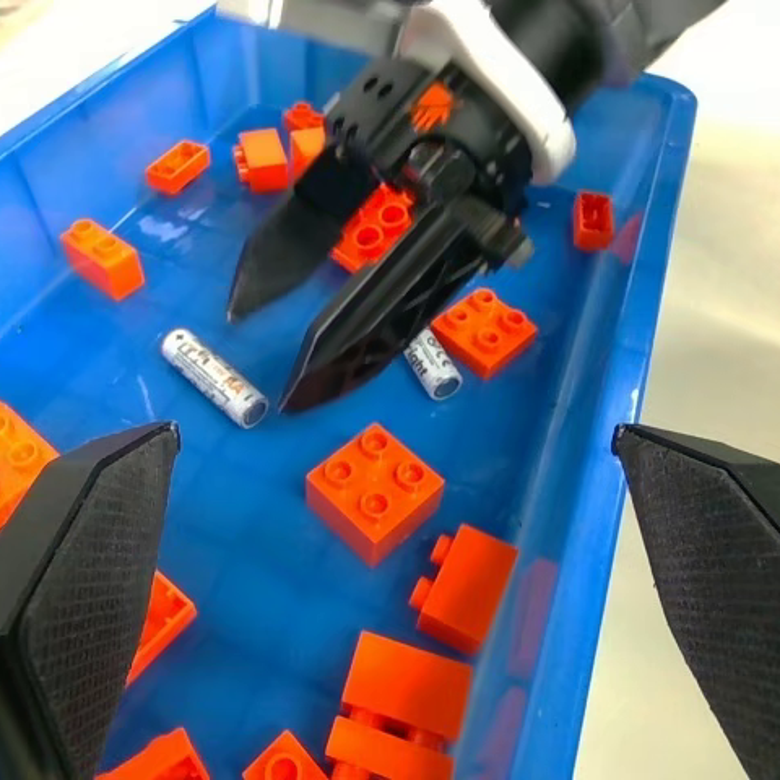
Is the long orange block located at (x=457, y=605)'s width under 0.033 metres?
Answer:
Yes.
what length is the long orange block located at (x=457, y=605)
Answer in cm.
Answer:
My estimate is 3.2 centimetres.
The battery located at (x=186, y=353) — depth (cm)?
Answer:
About 23.3 centimetres from the camera.
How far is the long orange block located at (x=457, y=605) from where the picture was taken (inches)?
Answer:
It's 6.8 inches away.
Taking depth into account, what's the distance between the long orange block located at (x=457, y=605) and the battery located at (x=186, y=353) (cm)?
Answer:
Around 12.8 centimetres.
